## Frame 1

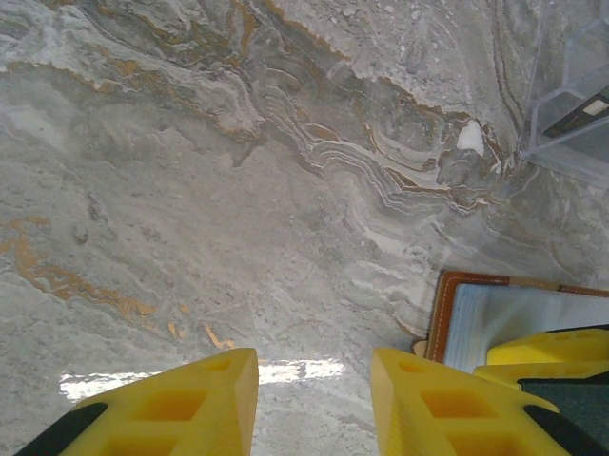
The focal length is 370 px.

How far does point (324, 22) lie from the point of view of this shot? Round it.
It's 16 centimetres away.

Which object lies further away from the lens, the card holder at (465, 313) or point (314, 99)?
the card holder at (465, 313)

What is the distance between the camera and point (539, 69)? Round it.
22 centimetres or so.

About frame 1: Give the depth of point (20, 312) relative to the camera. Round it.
13 centimetres or so.

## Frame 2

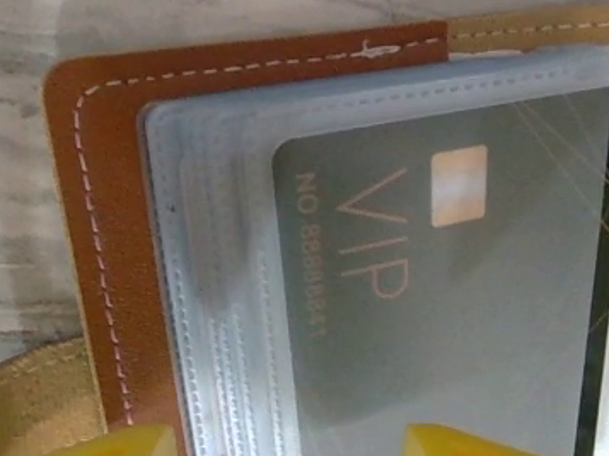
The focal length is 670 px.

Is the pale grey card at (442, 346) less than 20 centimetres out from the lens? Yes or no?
yes

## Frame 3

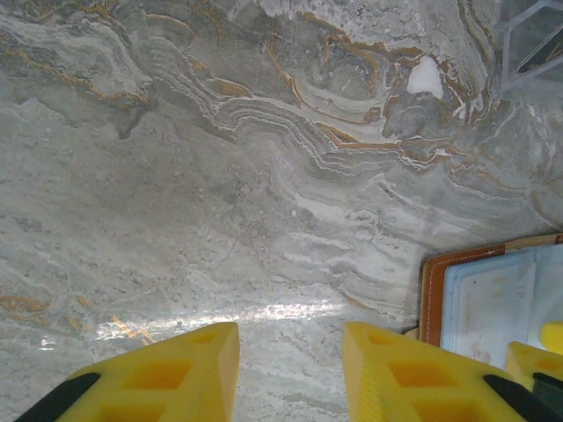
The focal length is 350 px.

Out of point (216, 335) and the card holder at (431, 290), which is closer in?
That would be point (216, 335).

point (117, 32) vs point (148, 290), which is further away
My answer is point (148, 290).

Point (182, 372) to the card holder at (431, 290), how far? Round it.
About 15 centimetres apart.

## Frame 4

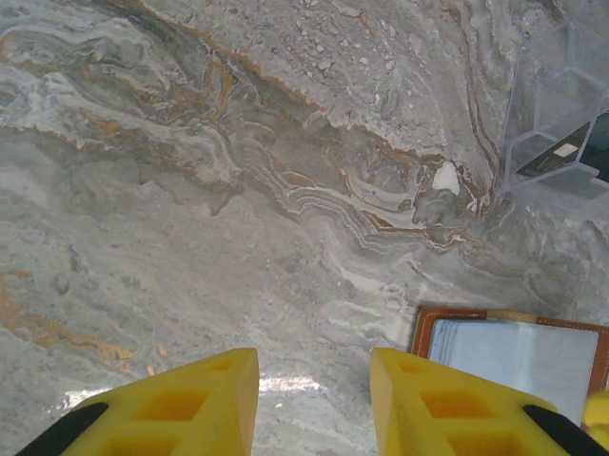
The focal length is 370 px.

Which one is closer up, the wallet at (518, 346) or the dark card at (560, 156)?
Should be the dark card.

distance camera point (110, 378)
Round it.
Estimated at 15 centimetres.

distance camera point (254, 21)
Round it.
16 centimetres.

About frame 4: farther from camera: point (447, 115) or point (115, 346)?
That's point (447, 115).

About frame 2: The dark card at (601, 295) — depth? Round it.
It's 11 centimetres away.

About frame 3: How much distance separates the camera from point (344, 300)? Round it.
The depth is 17 centimetres.

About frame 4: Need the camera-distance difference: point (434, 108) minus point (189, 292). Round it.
by 5 centimetres

